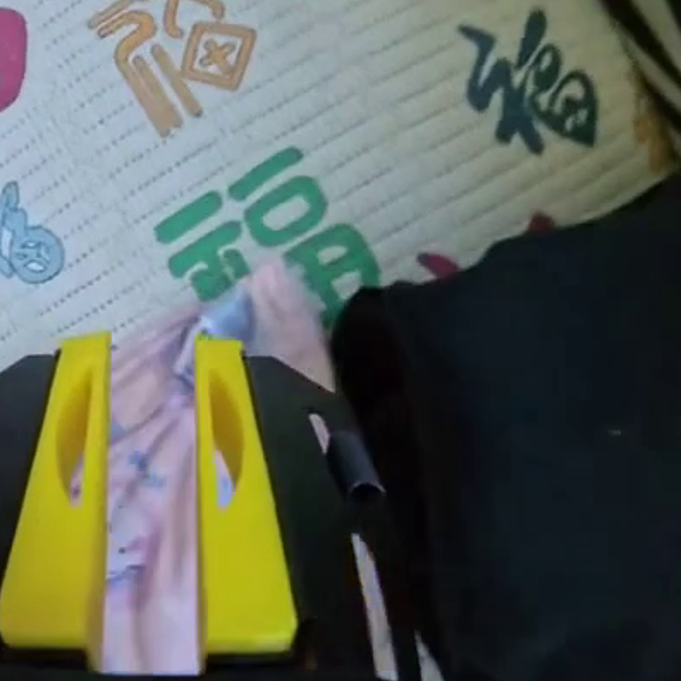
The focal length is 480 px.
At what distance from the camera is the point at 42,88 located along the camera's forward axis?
0.569 ft

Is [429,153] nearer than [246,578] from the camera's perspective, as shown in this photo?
No

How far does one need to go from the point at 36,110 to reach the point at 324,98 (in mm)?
131

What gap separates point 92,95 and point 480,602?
0.796ft

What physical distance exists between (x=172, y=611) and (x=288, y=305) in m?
0.17

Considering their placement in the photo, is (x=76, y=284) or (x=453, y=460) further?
(x=76, y=284)

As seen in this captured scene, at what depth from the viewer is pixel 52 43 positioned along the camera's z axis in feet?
0.56

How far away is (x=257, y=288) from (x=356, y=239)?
49 mm

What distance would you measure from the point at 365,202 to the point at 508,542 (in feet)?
0.48

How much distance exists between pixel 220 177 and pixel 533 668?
8.36 inches

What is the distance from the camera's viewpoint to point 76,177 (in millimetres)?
184

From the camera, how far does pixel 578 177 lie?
9.07 inches

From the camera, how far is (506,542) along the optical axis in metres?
0.13

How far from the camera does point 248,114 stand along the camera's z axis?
19.6cm

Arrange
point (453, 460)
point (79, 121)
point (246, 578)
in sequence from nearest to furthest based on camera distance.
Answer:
point (246, 578), point (453, 460), point (79, 121)

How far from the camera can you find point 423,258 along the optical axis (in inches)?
8.75

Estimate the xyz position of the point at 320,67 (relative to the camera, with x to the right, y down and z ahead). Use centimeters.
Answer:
(-0.2, -11.9, 19.9)

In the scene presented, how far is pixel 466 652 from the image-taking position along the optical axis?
135mm

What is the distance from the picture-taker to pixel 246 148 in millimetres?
199

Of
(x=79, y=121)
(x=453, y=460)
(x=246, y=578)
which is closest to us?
(x=246, y=578)

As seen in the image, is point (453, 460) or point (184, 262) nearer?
point (453, 460)

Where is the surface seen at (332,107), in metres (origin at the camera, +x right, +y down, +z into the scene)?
(0.002, -0.101, 0.203)

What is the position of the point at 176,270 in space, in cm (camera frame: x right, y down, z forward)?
(-7.0, -3.1, 20.1)
